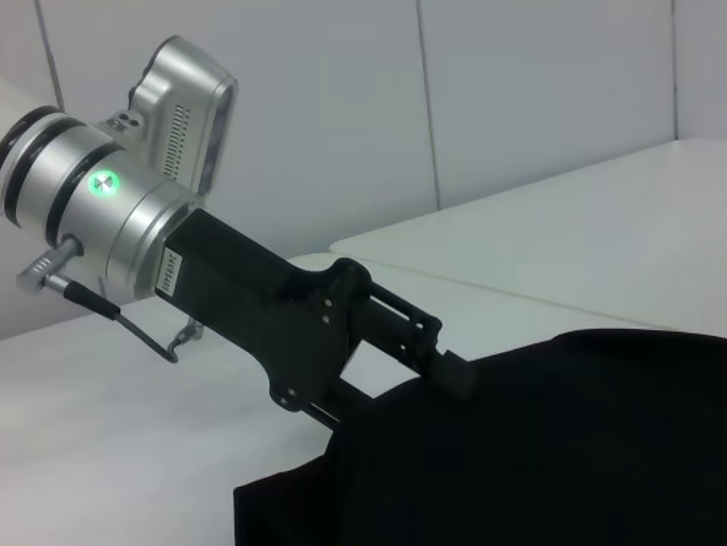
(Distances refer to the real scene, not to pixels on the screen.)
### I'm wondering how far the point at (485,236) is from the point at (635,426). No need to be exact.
45 cm

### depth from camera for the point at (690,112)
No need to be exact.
114 cm

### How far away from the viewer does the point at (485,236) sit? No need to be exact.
84 cm

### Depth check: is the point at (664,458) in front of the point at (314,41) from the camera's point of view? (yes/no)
Yes

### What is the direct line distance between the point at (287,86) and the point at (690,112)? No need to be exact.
56 cm

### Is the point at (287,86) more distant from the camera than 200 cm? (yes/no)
No

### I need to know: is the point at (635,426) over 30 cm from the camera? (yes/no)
Yes

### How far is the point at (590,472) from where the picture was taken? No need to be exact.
38 cm

